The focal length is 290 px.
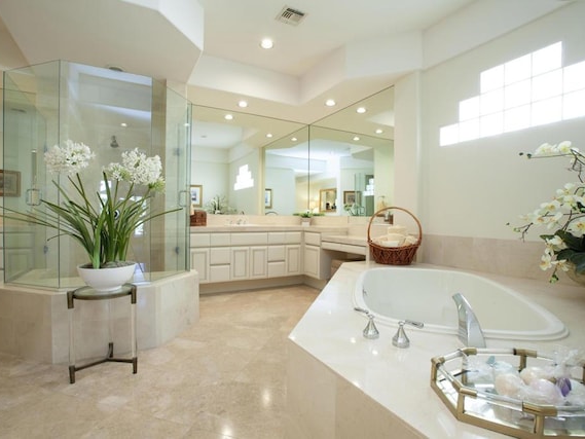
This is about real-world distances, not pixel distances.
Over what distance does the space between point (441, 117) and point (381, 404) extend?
8.45 feet

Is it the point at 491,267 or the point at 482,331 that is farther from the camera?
the point at 491,267

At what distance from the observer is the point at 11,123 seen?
235 cm

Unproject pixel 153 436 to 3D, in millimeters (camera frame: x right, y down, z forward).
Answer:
(-586, 913, 1186)

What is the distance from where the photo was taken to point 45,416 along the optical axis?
1.28 meters

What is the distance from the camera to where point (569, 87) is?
6.12 feet

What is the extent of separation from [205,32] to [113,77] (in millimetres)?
935

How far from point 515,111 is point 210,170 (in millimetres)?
3197

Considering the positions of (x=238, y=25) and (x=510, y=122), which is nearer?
(x=510, y=122)

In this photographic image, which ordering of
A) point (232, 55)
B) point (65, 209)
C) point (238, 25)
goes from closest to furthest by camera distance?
point (65, 209)
point (238, 25)
point (232, 55)

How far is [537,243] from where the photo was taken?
6.61ft

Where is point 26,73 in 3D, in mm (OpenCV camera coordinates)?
(-2172, -1188, 2255)

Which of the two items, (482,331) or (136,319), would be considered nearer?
(482,331)

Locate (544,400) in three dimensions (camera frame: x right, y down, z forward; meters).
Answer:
(0.53, 0.38, 0.63)

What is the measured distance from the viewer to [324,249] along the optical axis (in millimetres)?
3457

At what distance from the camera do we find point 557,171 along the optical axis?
6.27 ft

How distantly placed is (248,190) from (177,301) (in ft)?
7.08

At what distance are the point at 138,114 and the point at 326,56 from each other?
200 centimetres

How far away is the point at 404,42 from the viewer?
2690mm

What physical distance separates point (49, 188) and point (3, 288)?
32.5 inches

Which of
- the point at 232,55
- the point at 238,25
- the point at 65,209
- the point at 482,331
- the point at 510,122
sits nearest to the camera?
the point at 482,331

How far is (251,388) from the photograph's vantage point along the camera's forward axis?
61.2 inches

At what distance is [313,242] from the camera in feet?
11.8
